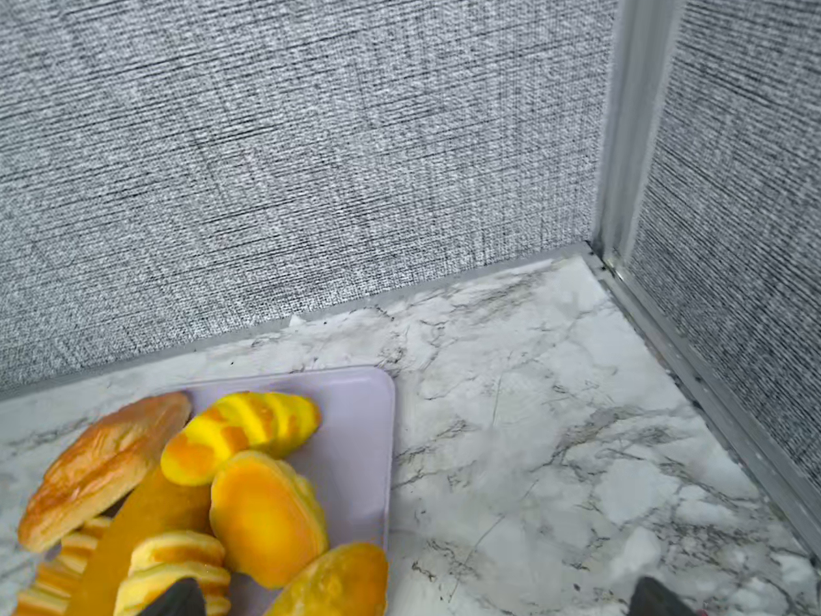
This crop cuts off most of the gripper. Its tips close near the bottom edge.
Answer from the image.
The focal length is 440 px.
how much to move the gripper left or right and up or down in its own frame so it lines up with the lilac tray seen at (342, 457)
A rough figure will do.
Go 66 millimetres to the left and 141 millimetres down.

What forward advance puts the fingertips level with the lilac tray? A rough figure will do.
Roughly 226 millimetres ahead of the tips.

